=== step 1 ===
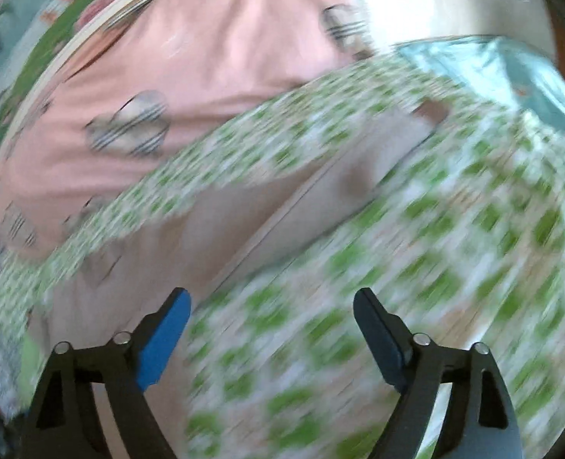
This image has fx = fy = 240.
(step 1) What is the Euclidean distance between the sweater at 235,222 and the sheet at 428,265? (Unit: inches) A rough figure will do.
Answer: about 8in
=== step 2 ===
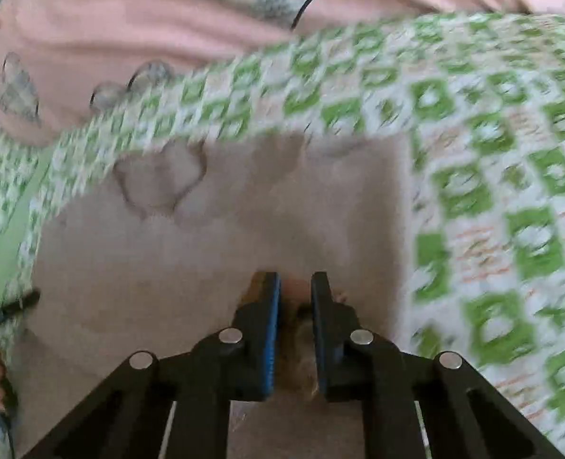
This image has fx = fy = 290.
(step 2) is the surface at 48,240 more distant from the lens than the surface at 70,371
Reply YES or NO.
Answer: YES
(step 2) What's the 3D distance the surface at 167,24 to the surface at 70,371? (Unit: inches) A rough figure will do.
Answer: about 17in
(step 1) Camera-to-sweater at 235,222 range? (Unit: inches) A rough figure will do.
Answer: about 10in
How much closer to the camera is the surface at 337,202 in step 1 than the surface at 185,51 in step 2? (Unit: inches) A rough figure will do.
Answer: 6in
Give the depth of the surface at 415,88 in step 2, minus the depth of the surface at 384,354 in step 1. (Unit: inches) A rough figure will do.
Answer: 5in
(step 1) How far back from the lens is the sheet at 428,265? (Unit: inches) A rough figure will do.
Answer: about 6in
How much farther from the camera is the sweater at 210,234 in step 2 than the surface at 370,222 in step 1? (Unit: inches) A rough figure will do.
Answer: 2in
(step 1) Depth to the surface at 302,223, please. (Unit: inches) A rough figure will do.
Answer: about 8in
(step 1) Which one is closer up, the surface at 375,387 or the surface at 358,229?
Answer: the surface at 375,387
